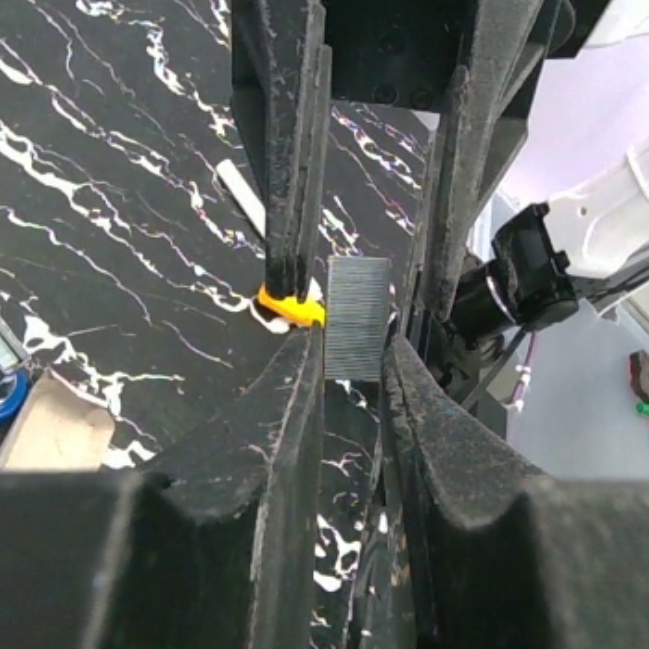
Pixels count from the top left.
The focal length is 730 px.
Edge to edge, the grey ribbed staple strip at <358, 280> spans 12 millimeters.
The distance from the camera to the grey ribbed staple strip at <358, 280> comes out to 148 millimeters.
